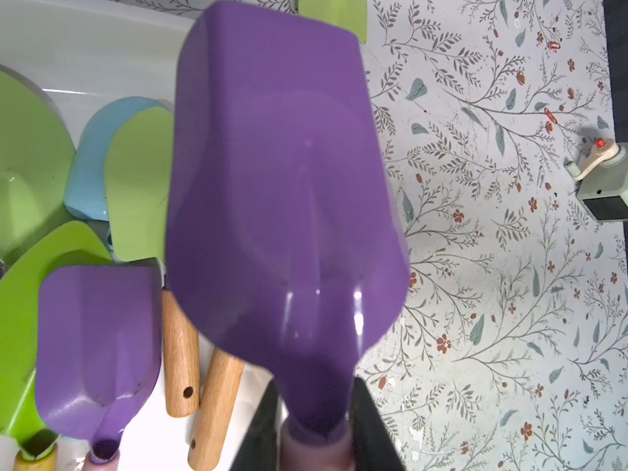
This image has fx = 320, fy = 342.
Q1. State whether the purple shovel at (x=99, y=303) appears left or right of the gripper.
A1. left

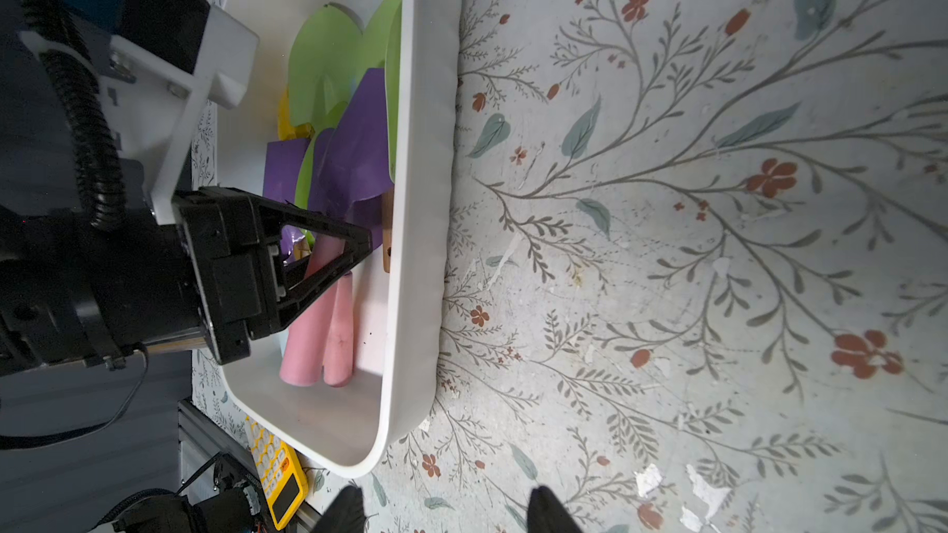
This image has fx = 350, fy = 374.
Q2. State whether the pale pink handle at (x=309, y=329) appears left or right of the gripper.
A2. left

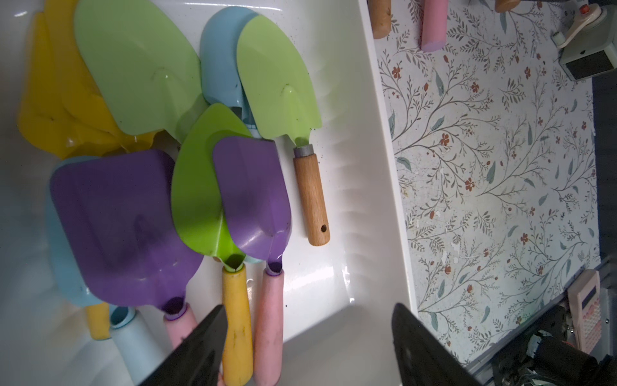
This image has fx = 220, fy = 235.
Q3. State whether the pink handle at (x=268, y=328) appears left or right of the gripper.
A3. left

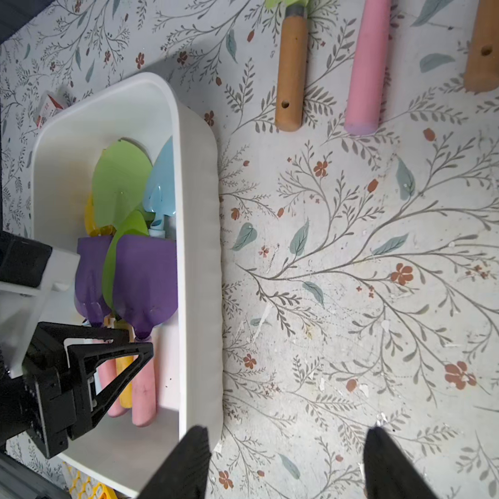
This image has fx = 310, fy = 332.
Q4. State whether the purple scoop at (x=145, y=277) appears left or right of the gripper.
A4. left

